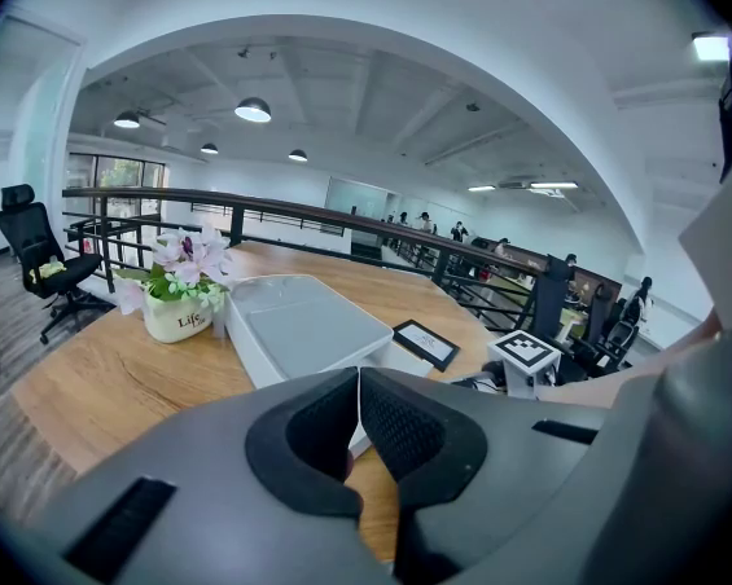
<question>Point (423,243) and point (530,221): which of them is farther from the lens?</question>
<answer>point (530,221)</answer>
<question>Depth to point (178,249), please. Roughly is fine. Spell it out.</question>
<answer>twenty centimetres</answer>
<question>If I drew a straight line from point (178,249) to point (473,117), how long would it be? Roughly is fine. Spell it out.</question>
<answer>four hundred ninety-eight centimetres</answer>
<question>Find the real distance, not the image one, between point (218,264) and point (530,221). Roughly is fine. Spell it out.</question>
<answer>six hundred eighty-three centimetres</answer>
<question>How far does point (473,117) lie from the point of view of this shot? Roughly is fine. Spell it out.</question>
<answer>two hundred seventy-nine centimetres</answer>
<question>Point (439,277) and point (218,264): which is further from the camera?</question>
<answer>point (439,277)</answer>
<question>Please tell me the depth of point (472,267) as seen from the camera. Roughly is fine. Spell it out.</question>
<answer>three hundred forty-four centimetres</answer>
